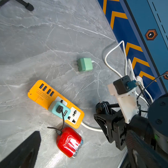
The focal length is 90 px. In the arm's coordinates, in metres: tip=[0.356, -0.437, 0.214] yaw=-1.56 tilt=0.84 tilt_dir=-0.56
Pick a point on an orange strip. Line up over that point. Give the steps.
Orange strip: pixel (42, 93)
Going straight down, the gripper lands at: (47, 115)
Offset right in the picture ≈ -0.020 m
Offset up in the picture ≈ 0.054 m
Picture right, in the arm's axes = (cos(yaw), sin(yaw)) = (cos(-1.56), sin(-1.56)) = (0.011, -1.000)
Picture up, in the arm's axes = (-sin(yaw), cos(yaw)) = (1.000, 0.011)
Move = offset right × picture right + offset up × picture up = -0.020 × (0.011, -1.000) + 0.054 × (1.000, 0.011) = (0.054, 0.021) m
Target = tip + move = (0.356, -0.437) + (0.054, 0.021) = (0.410, -0.416) m
Length of the move = √(0.054² + 0.021²) = 0.058 m
Lined up before moving (within 0.02 m)? 0.058 ≥ 0.02, so no
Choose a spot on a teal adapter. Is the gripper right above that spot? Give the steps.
Teal adapter: pixel (59, 111)
Going straight down, the gripper lands at: (47, 115)
Offset right in the picture ≈ 0.005 m
Offset up in the picture ≈ 0.016 m
Picture right, in the arm's axes = (cos(yaw), sin(yaw)) = (cos(-1.56), sin(-1.56)) = (0.011, -1.000)
Picture up, in the arm's axes = (-sin(yaw), cos(yaw)) = (1.000, 0.011)
Move = offset right × picture right + offset up × picture up = 0.005 × (0.011, -1.000) + 0.016 × (1.000, 0.011) = (0.016, -0.005) m
Target = tip + move = (0.356, -0.437) + (0.016, -0.005) = (0.372, -0.442) m
Length of the move = √(0.016² + (-0.005)²) = 0.017 m
Lined up (within 0.02 m)? 0.017 < 0.02, so yes
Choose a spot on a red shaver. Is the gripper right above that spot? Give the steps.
Red shaver: pixel (68, 142)
Going straight down, the gripper lands at: (47, 115)
Offset right in the picture ≈ 0.052 m
Offset up in the picture ≈ -0.063 m
Picture right, in the arm's axes = (cos(yaw), sin(yaw)) = (cos(-1.56), sin(-1.56)) = (0.011, -1.000)
Picture up, in the arm's axes = (-sin(yaw), cos(yaw)) = (1.000, 0.011)
Move = offset right × picture right + offset up × picture up = 0.052 × (0.011, -1.000) + (-0.063) × (1.000, 0.011) = (-0.062, -0.053) m
Target = tip + move = (0.356, -0.437) + (-0.062, -0.053) = (0.294, -0.490) m
Length of the move = √((-0.062)² + (-0.053)²) = 0.082 m
Lined up (within 0.02 m)? 0.082 ≥ 0.02, so no
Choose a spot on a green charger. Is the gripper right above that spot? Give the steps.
Green charger: pixel (84, 64)
Going straight down, the gripper lands at: (47, 115)
Offset right in the picture ≈ 0.103 m
Offset up in the picture ≈ 0.150 m
Picture right, in the arm's axes = (cos(yaw), sin(yaw)) = (cos(-1.56), sin(-1.56)) = (0.011, -1.000)
Picture up, in the arm's axes = (-sin(yaw), cos(yaw)) = (1.000, 0.011)
Move = offset right × picture right + offset up × picture up = 0.103 × (0.011, -1.000) + 0.150 × (1.000, 0.011) = (0.151, -0.101) m
Target = tip + move = (0.356, -0.437) + (0.151, -0.101) = (0.507, -0.538) m
Length of the move = √(0.151² + (-0.101)²) = 0.182 m
Lined up (within 0.02 m)? 0.182 ≥ 0.02, so no
